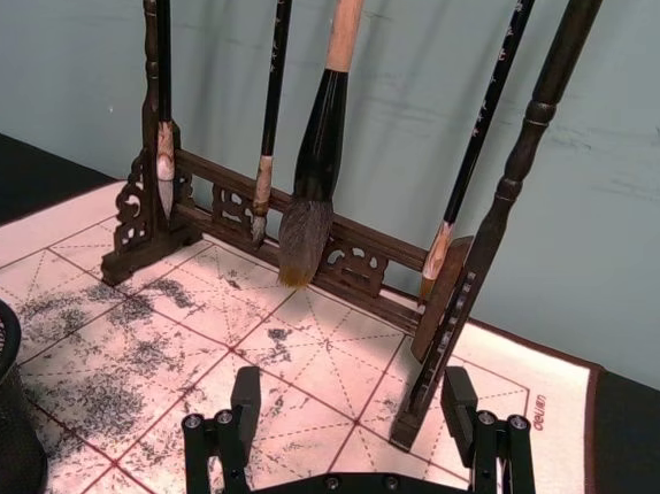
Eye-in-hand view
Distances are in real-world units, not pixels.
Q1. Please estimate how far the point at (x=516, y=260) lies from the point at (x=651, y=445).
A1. 6.1 inches

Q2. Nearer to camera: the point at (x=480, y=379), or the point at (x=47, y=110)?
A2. the point at (x=480, y=379)

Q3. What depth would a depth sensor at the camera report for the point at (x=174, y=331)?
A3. 12.9 inches

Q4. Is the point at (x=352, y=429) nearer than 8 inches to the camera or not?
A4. no

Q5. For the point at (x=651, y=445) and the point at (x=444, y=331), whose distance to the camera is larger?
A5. the point at (x=651, y=445)

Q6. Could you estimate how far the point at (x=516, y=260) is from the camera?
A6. 14.5 inches

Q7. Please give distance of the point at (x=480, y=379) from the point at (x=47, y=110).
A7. 20.8 inches

